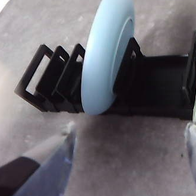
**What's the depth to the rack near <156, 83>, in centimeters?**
45.2 cm

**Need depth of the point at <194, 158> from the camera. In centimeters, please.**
11.7 cm

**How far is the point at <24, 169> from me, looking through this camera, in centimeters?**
9.1 cm

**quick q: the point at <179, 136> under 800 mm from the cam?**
yes

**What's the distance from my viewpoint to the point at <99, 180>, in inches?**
16.5 in

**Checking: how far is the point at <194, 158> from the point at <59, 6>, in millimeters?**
747 mm

